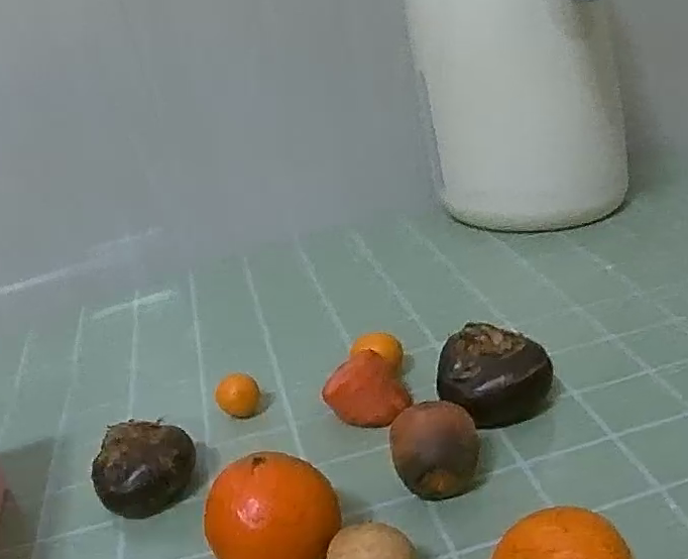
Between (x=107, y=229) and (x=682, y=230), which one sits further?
(x=107, y=229)

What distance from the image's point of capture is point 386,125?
547 mm

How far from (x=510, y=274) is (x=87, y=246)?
0.307 meters

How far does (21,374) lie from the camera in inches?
16.14

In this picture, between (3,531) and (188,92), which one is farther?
(188,92)

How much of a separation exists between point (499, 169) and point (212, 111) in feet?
0.676

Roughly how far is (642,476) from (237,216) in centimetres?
37.7

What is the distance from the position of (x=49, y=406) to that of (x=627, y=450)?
0.917 feet

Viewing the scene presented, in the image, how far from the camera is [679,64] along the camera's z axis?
1.838ft

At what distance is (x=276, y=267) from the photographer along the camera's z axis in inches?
18.82

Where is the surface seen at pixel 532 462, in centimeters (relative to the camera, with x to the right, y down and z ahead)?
(6.7, 6.2, 25.3)

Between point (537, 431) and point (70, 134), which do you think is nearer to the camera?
point (537, 431)

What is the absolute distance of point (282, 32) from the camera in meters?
0.514

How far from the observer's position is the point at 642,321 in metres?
0.333

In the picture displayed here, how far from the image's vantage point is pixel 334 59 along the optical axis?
527 millimetres

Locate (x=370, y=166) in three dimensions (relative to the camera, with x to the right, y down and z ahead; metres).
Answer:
(0.020, -0.083, 0.554)

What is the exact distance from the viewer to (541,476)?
0.244m

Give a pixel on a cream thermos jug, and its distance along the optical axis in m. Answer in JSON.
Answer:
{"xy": [520, 36], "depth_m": 0.405}
